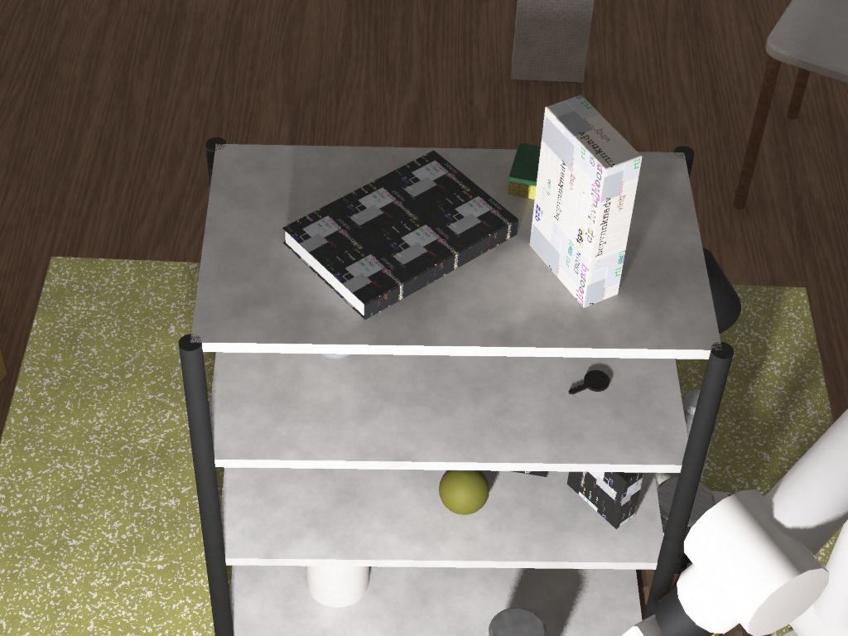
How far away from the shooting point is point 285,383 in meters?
1.623

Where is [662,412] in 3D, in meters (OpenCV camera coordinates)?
(0.251, 0.100, 1.612)

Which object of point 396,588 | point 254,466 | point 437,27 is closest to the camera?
point 254,466

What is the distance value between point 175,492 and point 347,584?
29.4 centimetres

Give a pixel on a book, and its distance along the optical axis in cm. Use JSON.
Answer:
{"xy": [399, 233], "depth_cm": 150.2}

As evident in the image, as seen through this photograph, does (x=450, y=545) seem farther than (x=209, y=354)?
No

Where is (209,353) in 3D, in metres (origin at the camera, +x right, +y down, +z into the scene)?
(-0.300, 0.049, 2.138)

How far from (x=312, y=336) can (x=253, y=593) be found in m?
0.536

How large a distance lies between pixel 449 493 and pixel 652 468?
24.5 centimetres

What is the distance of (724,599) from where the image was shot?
1.310 metres

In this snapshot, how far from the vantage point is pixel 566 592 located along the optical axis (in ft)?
6.131

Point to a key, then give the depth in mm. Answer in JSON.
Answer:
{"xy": [593, 382], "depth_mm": 1633}

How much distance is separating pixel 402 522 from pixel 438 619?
182 millimetres

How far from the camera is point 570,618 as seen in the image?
72.60 inches

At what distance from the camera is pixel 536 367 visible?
1.650 meters

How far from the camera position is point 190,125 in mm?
3702

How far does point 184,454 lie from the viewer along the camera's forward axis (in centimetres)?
201.5

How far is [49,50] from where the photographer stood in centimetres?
388.5

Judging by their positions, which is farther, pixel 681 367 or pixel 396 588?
pixel 681 367
